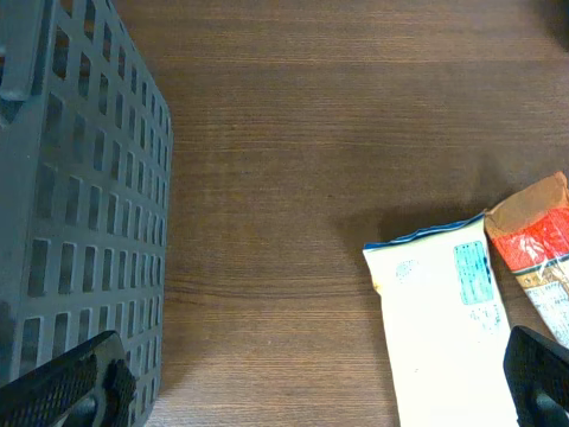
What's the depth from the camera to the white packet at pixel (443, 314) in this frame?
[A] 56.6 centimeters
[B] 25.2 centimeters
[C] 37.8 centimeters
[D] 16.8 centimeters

C

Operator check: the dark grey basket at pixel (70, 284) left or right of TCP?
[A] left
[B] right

A

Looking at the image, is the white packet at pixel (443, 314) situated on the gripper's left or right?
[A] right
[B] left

A

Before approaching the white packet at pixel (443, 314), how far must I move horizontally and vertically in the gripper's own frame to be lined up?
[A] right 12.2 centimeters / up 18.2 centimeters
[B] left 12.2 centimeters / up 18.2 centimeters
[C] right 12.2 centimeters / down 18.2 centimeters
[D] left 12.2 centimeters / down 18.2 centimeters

C

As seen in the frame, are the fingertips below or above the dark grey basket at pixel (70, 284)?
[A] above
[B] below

B

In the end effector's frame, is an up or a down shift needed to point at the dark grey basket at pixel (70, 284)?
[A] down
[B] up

A

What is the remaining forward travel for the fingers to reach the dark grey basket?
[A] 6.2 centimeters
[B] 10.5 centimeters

B

